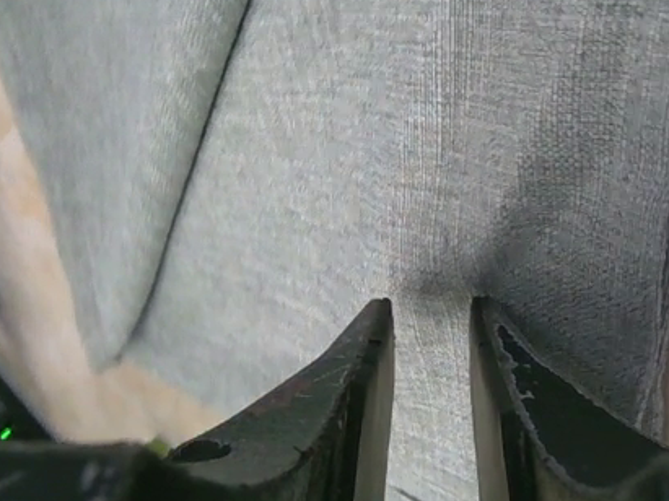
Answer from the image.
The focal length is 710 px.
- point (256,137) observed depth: 18.5 cm
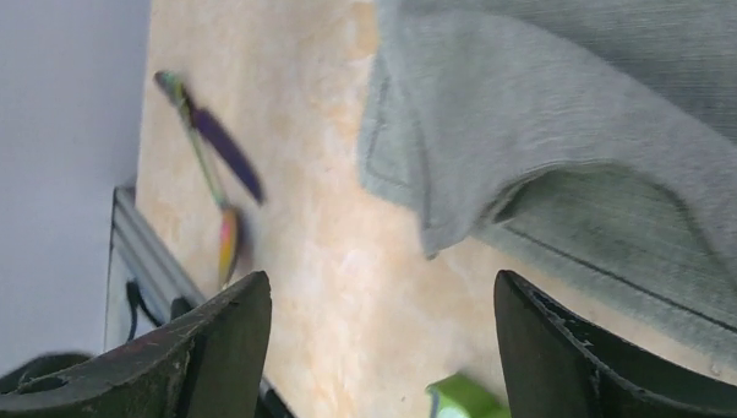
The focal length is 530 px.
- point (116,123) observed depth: 58.1 cm
